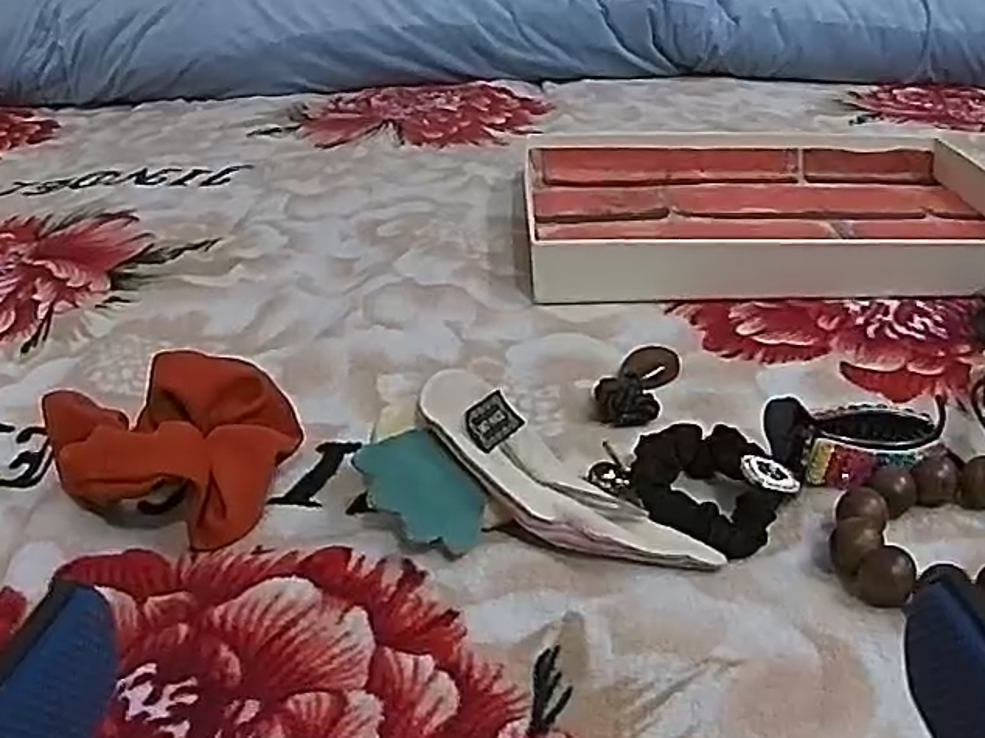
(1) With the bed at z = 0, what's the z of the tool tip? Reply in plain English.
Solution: The tips are 11.6 centimetres up.
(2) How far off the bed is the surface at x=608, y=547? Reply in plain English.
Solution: It's 0.0 centimetres up.
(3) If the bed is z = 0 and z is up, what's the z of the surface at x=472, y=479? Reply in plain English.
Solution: It's 1.8 centimetres up.
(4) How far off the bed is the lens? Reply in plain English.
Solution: The camera is at 20.1 centimetres.
